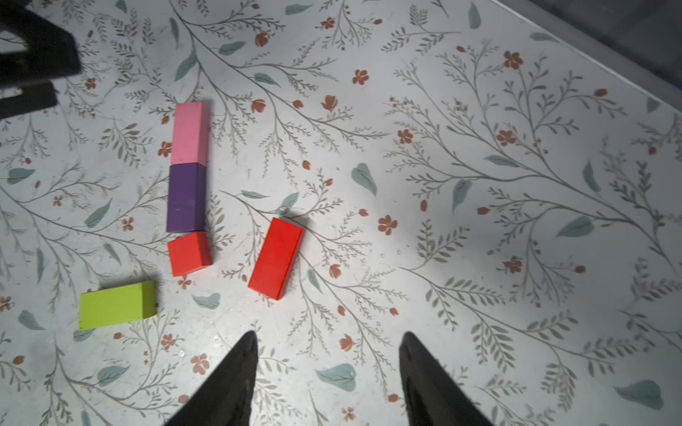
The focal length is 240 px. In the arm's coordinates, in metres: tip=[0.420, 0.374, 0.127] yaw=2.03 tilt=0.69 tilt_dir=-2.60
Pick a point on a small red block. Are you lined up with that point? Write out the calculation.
Small red block: pixel (285, 234)
Going straight down, the gripper lands at: (341, 303)
Offset right in the image ≈ -0.047 m
Offset up in the image ≈ 0.054 m
Image right, in the arm's axes = (cos(yaw), sin(yaw)) = (cos(2.03), sin(2.03)) = (-0.443, 0.896)
Image up, in the arm's axes = (-sin(yaw), cos(yaw)) = (-0.896, -0.443)
Move = offset right × image right + offset up × image up = -0.047 × (-0.443, 0.896) + 0.054 × (-0.896, -0.443) = (-0.028, -0.066) m
Goal = tip + move = (0.420, 0.374) + (-0.028, -0.066) = (0.392, 0.308) m
Distance to move = √((-0.028)² + (-0.066)²) = 0.072 m
Lined up (within 0.02 m)? 0.072 ≥ 0.02, so no
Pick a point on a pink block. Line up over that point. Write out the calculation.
Pink block: pixel (193, 114)
Going straight down, the gripper lands at: (341, 303)
Offset right in the image ≈ -0.143 m
Offset up in the image ≈ 0.164 m
Image right, in the arm's axes = (cos(yaw), sin(yaw)) = (cos(2.03), sin(2.03)) = (-0.443, 0.896)
Image up, in the arm's axes = (-sin(yaw), cos(yaw)) = (-0.896, -0.443)
Move = offset right × image right + offset up × image up = -0.143 × (-0.443, 0.896) + 0.164 × (-0.896, -0.443) = (-0.084, -0.201) m
Goal = tip + move = (0.420, 0.374) + (-0.084, -0.201) = (0.336, 0.173) m
Distance to move = √((-0.084)² + (-0.201)²) = 0.218 m
Already lined up (within 0.02 m)? 0.218 ≥ 0.02, so no
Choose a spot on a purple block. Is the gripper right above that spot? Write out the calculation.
Purple block: pixel (188, 175)
Going straight down, the gripper lands at: (341, 303)
Offset right in the image ≈ -0.141 m
Offset up in the image ≈ 0.107 m
Image right, in the arm's axes = (cos(yaw), sin(yaw)) = (cos(2.03), sin(2.03)) = (-0.443, 0.896)
Image up, in the arm's axes = (-sin(yaw), cos(yaw)) = (-0.896, -0.443)
Move = offset right × image right + offset up × image up = -0.141 × (-0.443, 0.896) + 0.107 × (-0.896, -0.443) = (-0.033, -0.174) m
Goal = tip + move = (0.420, 0.374) + (-0.033, -0.174) = (0.387, 0.200) m
Distance to move = √((-0.033)² + (-0.174)²) = 0.177 m
Lined up (within 0.02 m)? 0.177 ≥ 0.02, so no
